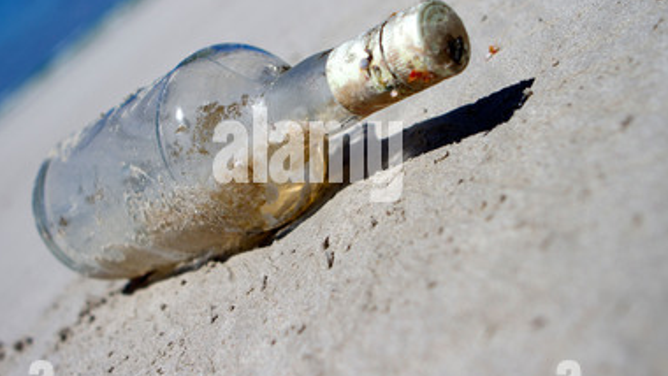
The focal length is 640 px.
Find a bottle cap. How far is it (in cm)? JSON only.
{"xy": [398, 57], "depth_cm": 23.4}
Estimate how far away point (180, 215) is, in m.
0.29
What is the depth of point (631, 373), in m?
0.17
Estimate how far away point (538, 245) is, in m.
0.20
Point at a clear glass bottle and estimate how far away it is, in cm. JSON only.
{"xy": [178, 144], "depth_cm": 28.5}
